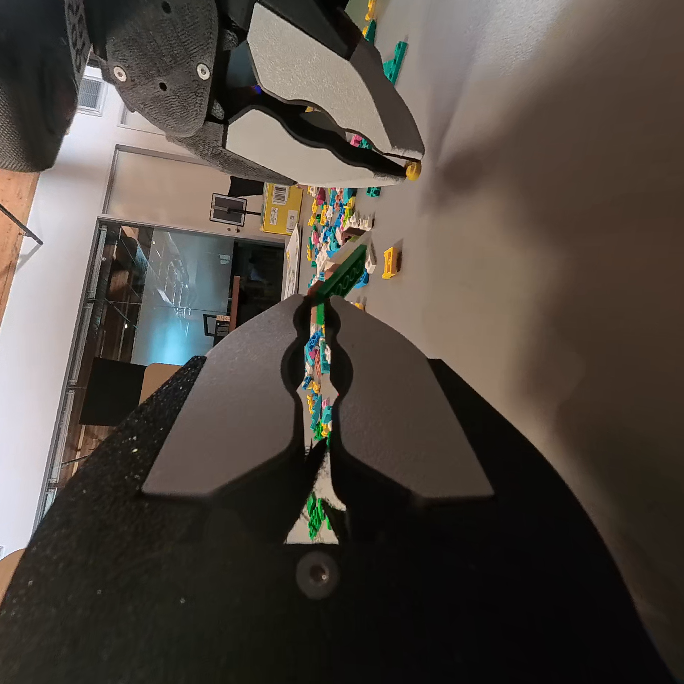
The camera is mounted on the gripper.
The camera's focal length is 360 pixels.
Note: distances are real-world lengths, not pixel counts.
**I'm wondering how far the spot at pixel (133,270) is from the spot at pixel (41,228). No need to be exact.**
Looks like 39 in.

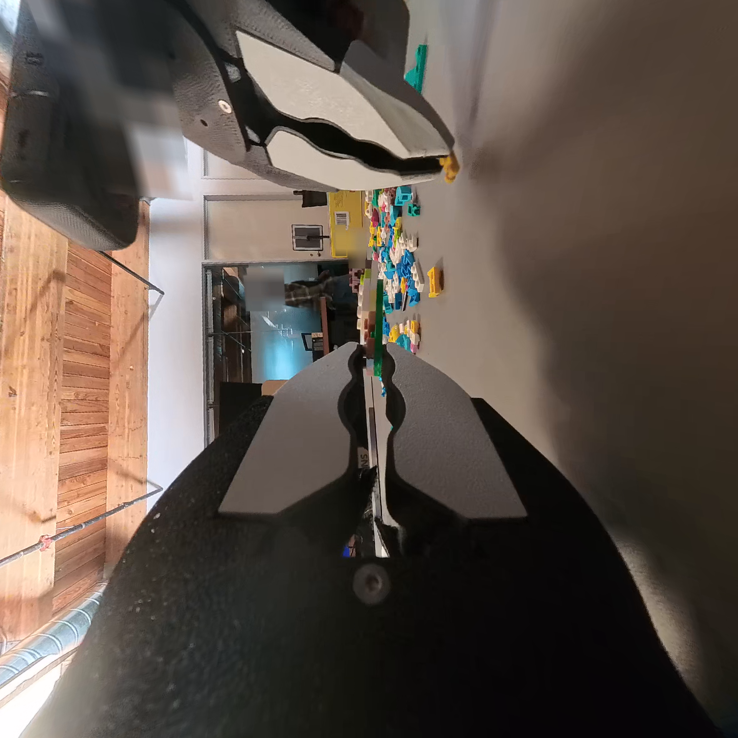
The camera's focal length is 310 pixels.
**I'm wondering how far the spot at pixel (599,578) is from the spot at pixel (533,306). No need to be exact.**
Looks like 3 in.

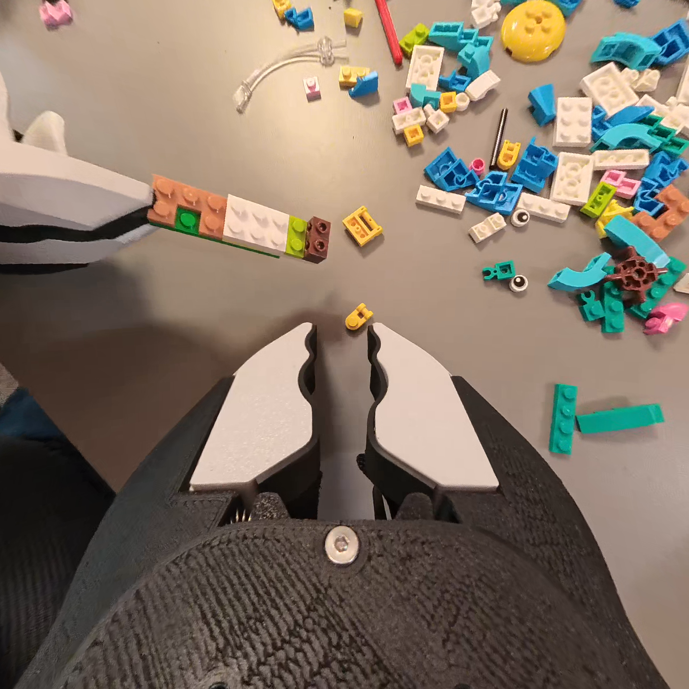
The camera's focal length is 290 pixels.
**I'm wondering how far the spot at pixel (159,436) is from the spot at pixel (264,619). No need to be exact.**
Looks like 6 in.

